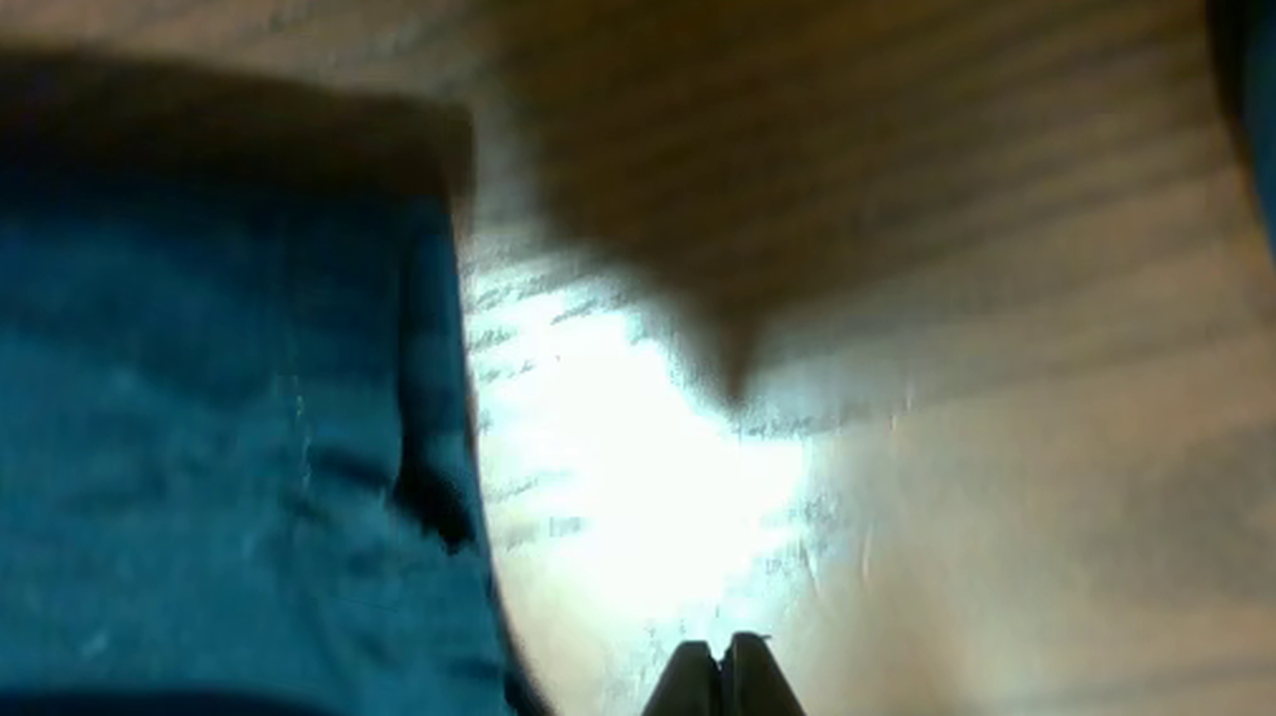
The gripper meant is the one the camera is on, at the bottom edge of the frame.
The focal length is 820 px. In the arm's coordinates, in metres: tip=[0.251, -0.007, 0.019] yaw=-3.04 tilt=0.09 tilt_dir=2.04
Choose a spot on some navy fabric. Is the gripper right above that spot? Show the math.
Navy fabric: pixel (220, 684)
Spot straight below the gripper: (707, 525)
Gap right in the picture ≈ -0.085 m
Gap up in the picture ≈ -0.036 m
Picture right, in the arm's axes = (cos(yaw), sin(yaw)) = (cos(-3.04), sin(-3.04)) = (-0.995, -0.101)
Picture up, in the arm's axes = (-sin(yaw), cos(yaw)) = (0.101, -0.995)
Move = gap right × picture right + gap up × picture up = -0.085 × (-0.995, -0.101) + (-0.036) × (0.101, -0.995) = (0.081, 0.044) m
Goal = tip + move = (0.251, -0.007) + (0.081, 0.044) = (0.332, 0.037) m
Distance to move = √(0.081² + 0.044²) = 0.092 m
Lined up (within 0.02 m)? 0.092 ≥ 0.02, so no
